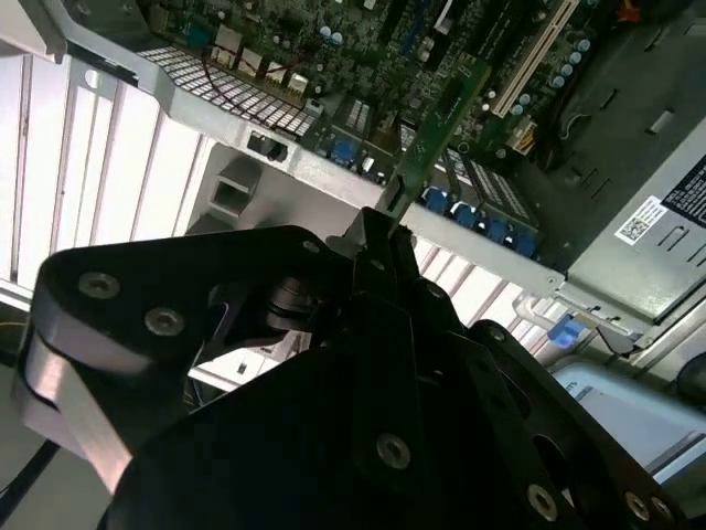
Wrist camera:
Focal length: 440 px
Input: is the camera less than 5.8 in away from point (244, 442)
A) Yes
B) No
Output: A)
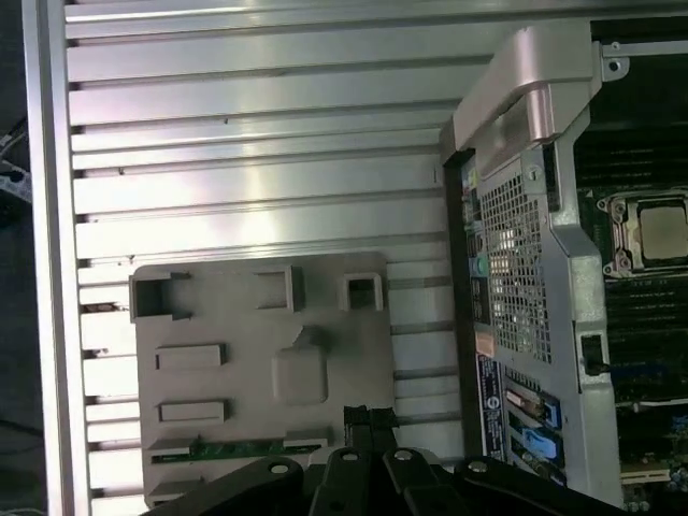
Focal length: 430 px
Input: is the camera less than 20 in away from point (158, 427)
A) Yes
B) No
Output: A)
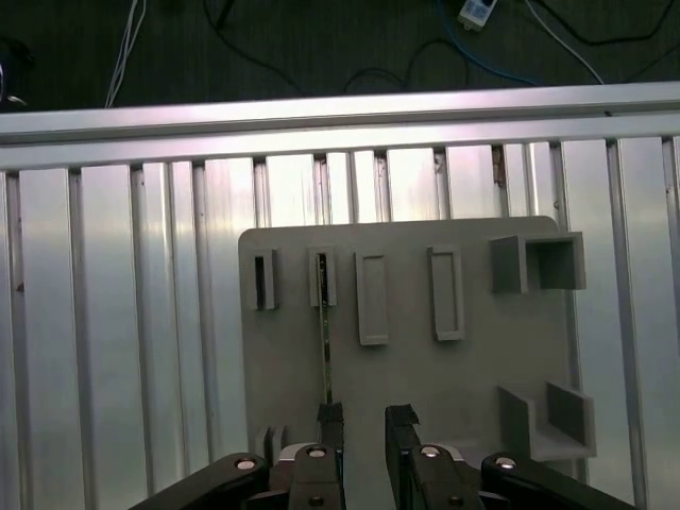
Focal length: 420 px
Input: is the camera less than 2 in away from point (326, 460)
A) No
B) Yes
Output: A)
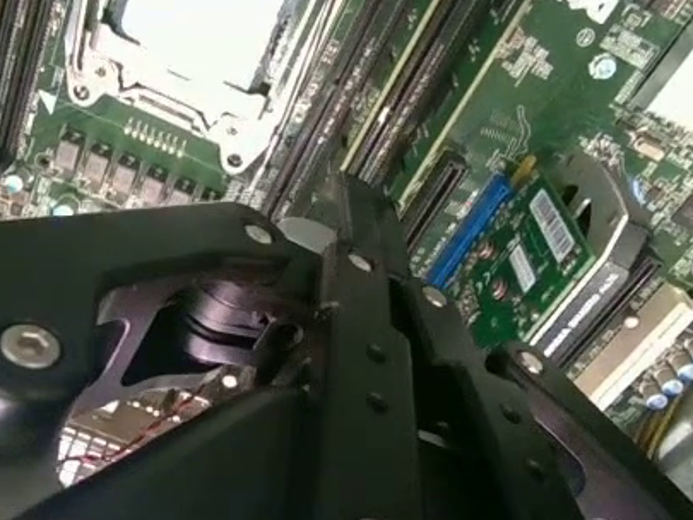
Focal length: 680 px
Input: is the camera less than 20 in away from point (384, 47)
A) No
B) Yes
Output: B)
